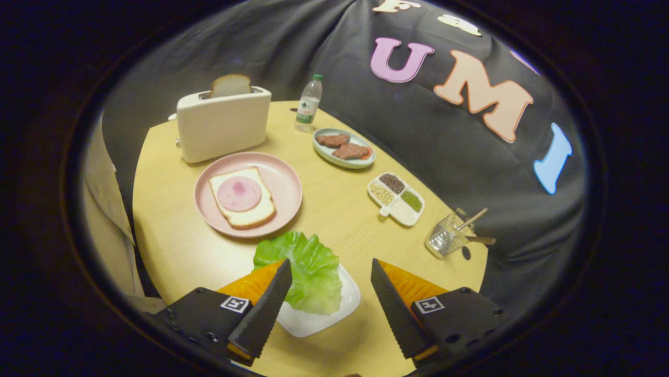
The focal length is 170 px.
Operator: What distance is the bread @ x=252, y=219 from the camera at? No need to be exact. Tell me briefly.
Robot: About 250 millimetres from the camera.
Operator: The greens @ x=306, y=272 is how far from the camera? No need to be exact. Tell me briefly.
Robot: 222 millimetres from the camera.
Operator: Please tell me whether the point at x=405, y=229 or the tray @ x=319, y=319 is farther from the camera. Tell me briefly.
Robot: The point at x=405, y=229, it's more distant.
Operator: Tell me how far into the scene the round bench @ x=345, y=210 sits, measured from the camera. No need to be exact. Tell me briefly.
Robot: Estimated at 366 millimetres.
Operator: Please tell me the depth of the point at x=342, y=262 as seen from the camera. No need to be exact. Tell me briefly.
Robot: Depth: 278 millimetres.
Operator: Of the two, the point at x=293, y=81 and the point at x=319, y=301, which one is farther back? Tell me briefly.
Robot: Farther: the point at x=293, y=81
Operator: What depth would a depth sensor at the camera report for the point at x=270, y=277? No need to be exact. Tell me briefly.
Robot: I'd say 104 millimetres.
Operator: What's the depth to the point at x=288, y=136? No need to be exact. Tell me briefly.
Robot: Close to 495 millimetres.
